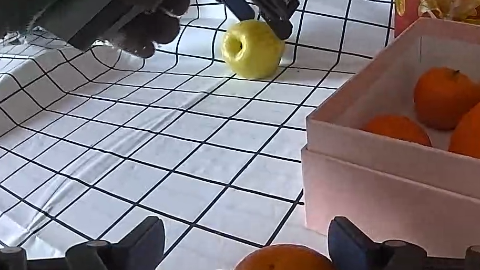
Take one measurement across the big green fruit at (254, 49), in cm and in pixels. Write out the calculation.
Actual span ≈ 6.0 cm
Edges: (222, 38), (280, 59)
Span in the image = √((280 - 222)² + (59 - 38)²) = 62 px
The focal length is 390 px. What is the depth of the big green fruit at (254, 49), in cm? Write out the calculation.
Distance = focal length · actual span / span in the image = 390 · 6.0 / 62 = 37.7 cm
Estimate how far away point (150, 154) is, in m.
0.301
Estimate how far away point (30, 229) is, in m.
0.234
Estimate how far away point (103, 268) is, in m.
0.080
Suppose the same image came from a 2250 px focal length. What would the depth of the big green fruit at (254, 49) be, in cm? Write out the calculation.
Distance = focal length · actual span / span in the image = 2250 · 6.0 / 62 = 217.7 cm
